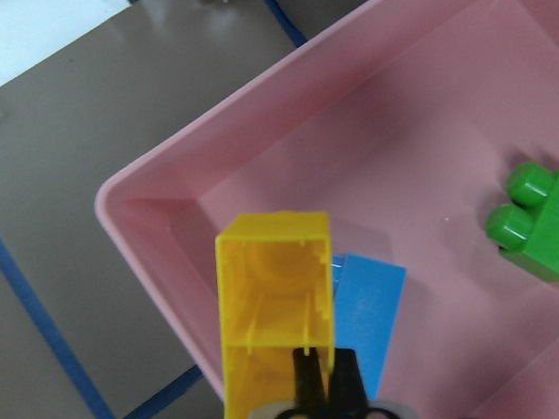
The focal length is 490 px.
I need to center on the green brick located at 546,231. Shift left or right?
That's right.
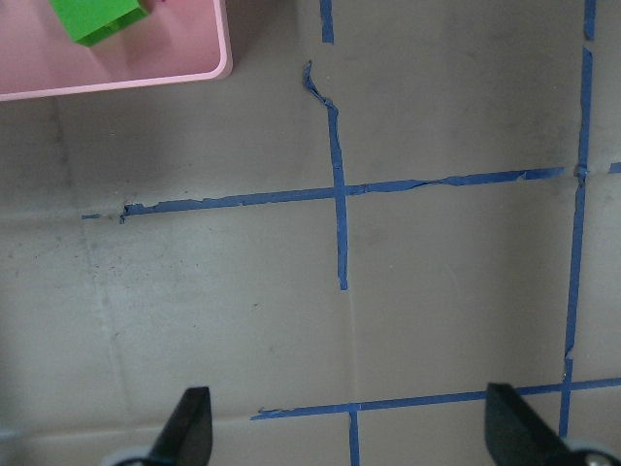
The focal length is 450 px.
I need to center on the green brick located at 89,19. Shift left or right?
That's left.
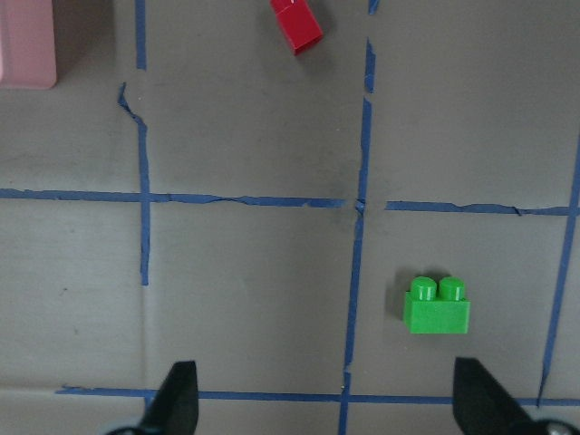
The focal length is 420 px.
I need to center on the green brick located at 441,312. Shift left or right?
That's right.
